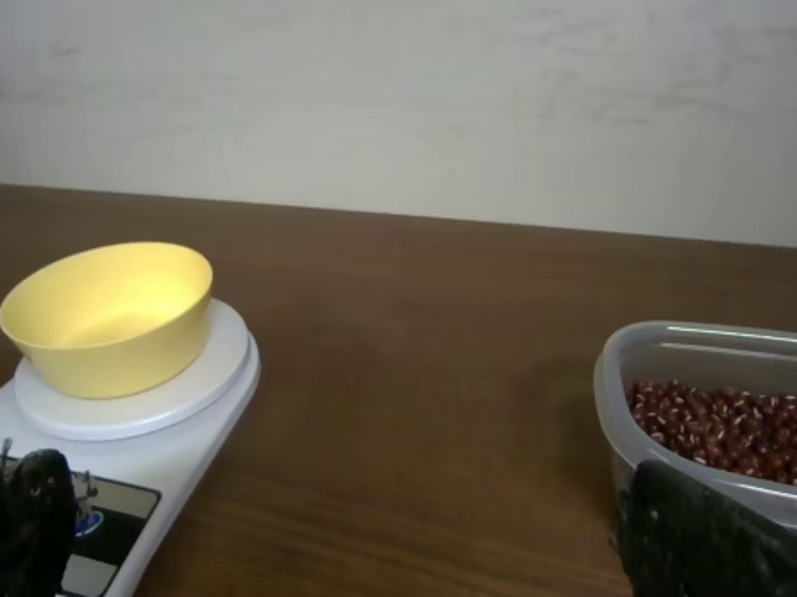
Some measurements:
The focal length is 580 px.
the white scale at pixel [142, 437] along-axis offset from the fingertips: 18 centimetres
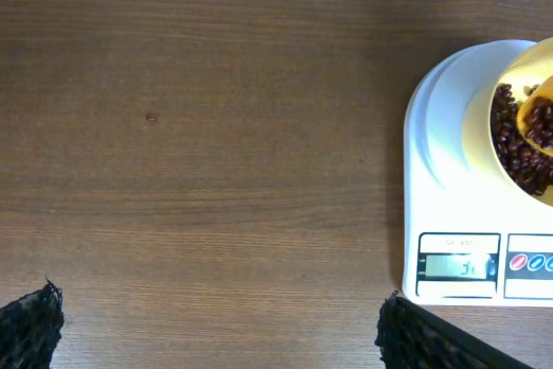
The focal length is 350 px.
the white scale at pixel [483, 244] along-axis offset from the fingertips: 17 centimetres
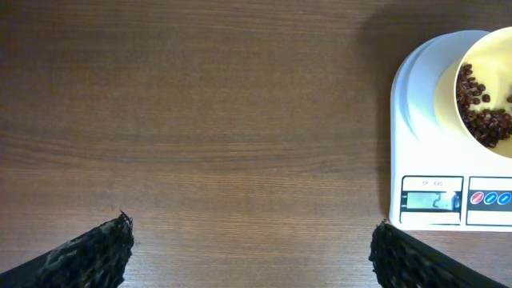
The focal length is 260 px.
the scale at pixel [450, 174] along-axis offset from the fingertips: 17 centimetres
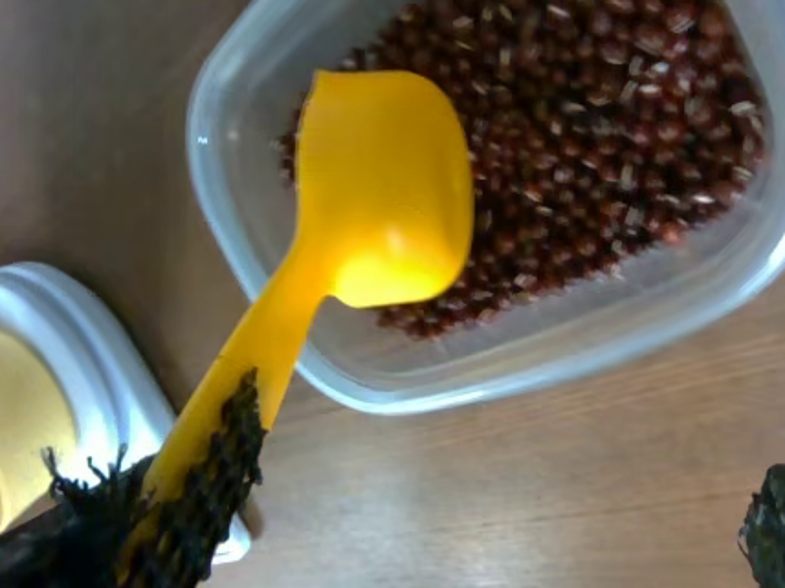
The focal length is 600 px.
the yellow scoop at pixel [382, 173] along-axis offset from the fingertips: 8 centimetres
